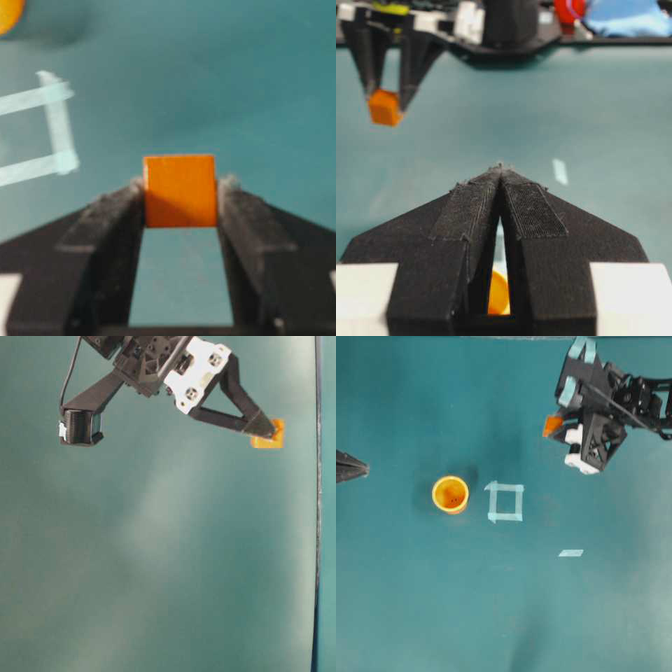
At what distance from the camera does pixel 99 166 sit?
11.67 inches

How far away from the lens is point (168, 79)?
30.2 centimetres

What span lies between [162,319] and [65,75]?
169 mm

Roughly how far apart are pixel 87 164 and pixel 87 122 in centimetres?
2.8

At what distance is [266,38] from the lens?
30.6 centimetres

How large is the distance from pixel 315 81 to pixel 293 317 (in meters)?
0.256

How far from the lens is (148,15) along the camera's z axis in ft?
1.010

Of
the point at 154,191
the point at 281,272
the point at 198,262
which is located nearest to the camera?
the point at 281,272

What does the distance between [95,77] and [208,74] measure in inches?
2.94

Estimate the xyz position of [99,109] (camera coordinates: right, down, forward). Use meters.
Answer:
(-0.045, -0.038, 0.301)

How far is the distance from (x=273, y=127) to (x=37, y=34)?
6.64 inches

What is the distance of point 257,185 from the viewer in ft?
0.959

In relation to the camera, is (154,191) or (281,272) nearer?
(281,272)

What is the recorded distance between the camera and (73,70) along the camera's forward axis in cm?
30.4

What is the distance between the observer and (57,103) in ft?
0.990

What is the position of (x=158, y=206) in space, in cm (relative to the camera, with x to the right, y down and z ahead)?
(-0.3, 1.3, 15.2)

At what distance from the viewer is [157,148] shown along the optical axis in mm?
297

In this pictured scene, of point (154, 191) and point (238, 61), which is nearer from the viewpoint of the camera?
point (154, 191)

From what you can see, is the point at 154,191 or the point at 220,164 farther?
the point at 220,164

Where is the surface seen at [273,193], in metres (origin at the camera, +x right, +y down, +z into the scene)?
(0.068, 0.016, 0.292)

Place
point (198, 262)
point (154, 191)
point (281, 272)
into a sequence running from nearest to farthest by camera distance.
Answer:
point (281, 272)
point (154, 191)
point (198, 262)

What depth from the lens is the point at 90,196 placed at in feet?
0.965

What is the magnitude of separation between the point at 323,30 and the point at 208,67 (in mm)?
83
